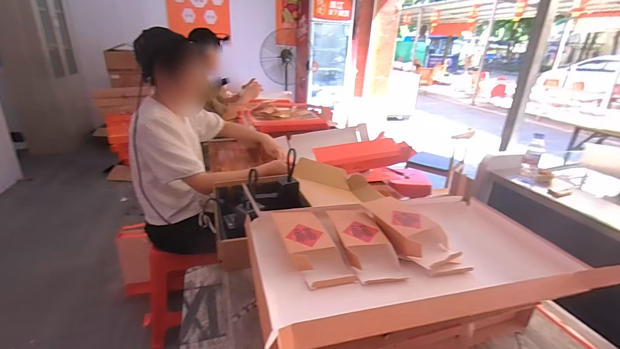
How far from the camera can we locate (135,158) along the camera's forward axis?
110.3 centimetres

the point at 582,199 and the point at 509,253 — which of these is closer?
the point at 509,253

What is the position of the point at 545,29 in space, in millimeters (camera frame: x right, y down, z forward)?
(1557, -960, 2081)

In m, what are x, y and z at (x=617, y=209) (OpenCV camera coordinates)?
(0.970, 0.109, 0.994)

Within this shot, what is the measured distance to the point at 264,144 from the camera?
1415 millimetres

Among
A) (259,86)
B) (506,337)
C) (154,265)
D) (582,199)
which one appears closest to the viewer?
(506,337)

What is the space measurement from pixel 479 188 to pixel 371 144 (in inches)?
19.35

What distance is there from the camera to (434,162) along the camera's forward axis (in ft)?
8.091

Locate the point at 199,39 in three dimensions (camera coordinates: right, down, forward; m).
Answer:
(-0.703, -0.861, 2.003)

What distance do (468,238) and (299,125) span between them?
1.110 metres

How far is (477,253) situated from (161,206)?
1094 millimetres

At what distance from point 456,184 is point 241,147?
141.4cm

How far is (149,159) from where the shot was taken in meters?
1.123

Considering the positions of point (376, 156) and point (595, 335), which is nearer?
point (595, 335)

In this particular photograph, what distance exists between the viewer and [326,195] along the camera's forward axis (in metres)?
1.157

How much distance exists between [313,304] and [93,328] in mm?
1499

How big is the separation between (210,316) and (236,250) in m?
0.167

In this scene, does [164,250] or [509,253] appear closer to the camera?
[509,253]

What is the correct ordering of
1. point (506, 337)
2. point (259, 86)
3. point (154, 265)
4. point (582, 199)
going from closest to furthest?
1. point (506, 337)
2. point (582, 199)
3. point (154, 265)
4. point (259, 86)

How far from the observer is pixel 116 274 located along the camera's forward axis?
1759 millimetres

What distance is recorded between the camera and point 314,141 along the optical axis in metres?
1.621

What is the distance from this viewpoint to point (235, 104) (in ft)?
7.430

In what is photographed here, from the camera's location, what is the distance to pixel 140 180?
1.100 meters
